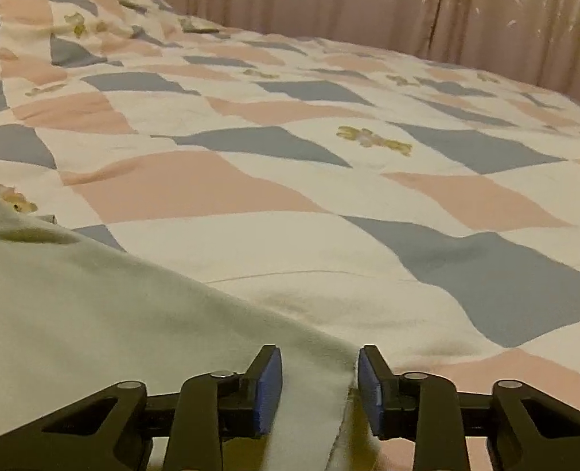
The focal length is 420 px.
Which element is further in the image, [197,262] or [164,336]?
[197,262]

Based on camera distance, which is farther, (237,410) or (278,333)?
(278,333)

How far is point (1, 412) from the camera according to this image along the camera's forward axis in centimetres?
12.5

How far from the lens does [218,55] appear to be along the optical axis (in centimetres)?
85.4

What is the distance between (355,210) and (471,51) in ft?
5.814

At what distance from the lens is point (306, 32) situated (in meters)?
1.780

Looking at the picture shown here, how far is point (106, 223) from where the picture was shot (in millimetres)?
237

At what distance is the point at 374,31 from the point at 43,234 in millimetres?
1827

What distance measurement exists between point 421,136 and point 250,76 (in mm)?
336

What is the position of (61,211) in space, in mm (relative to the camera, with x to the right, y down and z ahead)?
(-147, -17, 248)

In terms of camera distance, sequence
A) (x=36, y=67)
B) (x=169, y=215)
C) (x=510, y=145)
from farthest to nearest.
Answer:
(x=36, y=67) → (x=510, y=145) → (x=169, y=215)

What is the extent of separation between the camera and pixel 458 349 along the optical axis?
0.596 ft

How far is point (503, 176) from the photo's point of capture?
0.408m

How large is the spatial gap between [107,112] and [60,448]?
466 millimetres

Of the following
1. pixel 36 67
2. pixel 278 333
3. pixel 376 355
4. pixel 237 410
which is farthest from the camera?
pixel 36 67

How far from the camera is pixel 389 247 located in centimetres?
24.3

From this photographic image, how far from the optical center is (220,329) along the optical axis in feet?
0.552

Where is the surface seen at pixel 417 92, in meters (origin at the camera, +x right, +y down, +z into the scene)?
(0.239, -0.276, 0.762)

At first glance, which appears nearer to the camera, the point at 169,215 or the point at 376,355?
the point at 376,355

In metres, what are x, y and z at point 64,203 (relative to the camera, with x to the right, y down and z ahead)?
(-0.150, -0.023, 0.257)

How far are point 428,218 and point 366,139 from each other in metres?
0.182

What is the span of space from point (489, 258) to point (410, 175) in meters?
0.135

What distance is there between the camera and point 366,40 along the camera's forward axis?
5.717ft
